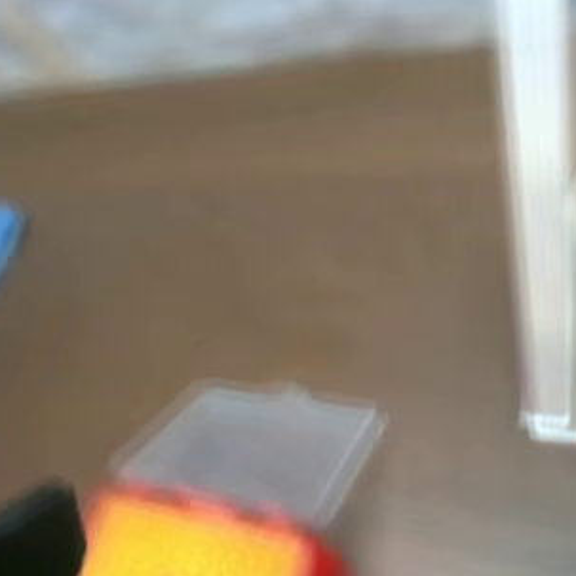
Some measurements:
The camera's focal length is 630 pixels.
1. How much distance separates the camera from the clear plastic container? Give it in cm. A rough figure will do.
37 cm
